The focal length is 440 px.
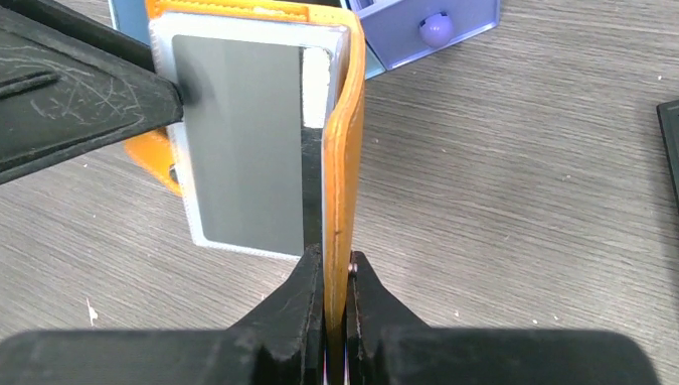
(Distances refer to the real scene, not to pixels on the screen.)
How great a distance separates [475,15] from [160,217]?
27.0 centimetres

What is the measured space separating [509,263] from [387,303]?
0.186 metres

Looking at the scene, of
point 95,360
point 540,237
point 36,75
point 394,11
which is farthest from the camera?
point 540,237

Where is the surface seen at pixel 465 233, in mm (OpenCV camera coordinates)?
(78, 25, 268)

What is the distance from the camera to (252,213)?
17.4 centimetres

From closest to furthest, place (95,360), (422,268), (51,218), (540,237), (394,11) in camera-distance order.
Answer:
(95,360) < (394,11) < (540,237) < (422,268) < (51,218)

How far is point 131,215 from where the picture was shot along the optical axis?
0.358 meters

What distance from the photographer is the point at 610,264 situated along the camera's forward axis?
0.239 metres

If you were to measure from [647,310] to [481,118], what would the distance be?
0.466 feet

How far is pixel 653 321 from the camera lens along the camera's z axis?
23.0 cm

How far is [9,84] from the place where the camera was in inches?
5.22

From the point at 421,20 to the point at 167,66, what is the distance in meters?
0.148

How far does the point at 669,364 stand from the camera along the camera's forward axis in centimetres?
22.6

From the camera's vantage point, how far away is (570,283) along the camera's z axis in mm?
245

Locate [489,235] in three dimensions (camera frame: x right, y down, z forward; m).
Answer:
(0.091, 0.026, 0.263)

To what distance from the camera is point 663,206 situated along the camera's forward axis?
233 mm

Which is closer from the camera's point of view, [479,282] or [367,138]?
[479,282]

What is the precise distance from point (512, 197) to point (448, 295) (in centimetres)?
7.2

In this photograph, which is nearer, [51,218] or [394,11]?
[394,11]

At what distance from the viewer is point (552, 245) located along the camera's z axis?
250mm

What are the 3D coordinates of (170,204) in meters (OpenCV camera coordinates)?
(-0.134, 0.009, 0.346)

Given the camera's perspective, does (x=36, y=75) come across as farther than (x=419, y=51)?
No
